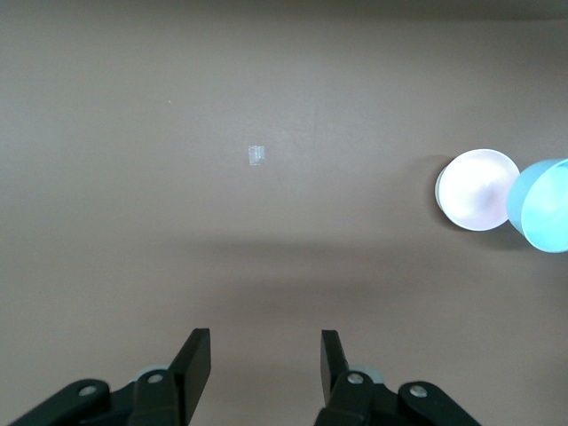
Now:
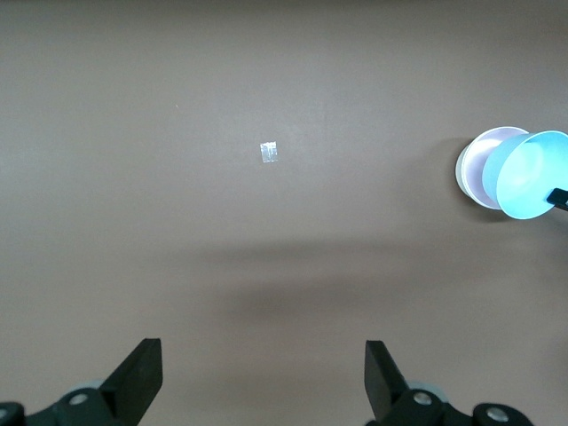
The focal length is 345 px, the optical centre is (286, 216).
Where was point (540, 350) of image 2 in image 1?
[503, 366]
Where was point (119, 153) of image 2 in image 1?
[110, 144]
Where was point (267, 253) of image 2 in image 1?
[247, 253]
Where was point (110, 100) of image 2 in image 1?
[105, 92]
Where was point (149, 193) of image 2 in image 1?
[137, 185]
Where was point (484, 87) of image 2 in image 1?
[469, 109]
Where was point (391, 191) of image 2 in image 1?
[372, 202]
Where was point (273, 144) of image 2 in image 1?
[261, 148]
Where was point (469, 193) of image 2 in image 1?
[444, 210]
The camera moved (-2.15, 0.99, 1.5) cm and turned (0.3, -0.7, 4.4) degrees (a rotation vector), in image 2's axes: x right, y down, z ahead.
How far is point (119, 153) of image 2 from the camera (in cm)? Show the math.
Match in image 1: (110, 144)
Lens distortion: small
Without the rotation = (110, 144) rotated by (-0.3, 0.7, -4.4) degrees = (111, 160)
Shift in x = 111 - 119 = -8 px, too small to triangulate
Estimated depth ~ 54.4 cm
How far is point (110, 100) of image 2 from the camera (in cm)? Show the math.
Match in image 1: (105, 92)
Lens distortion: small
Without the rotation = (105, 92) rotated by (-0.3, 0.7, -4.4) degrees = (102, 109)
Shift in y = 109 - 100 = 9 px, too small to triangulate
Estimated depth ~ 53.8 cm
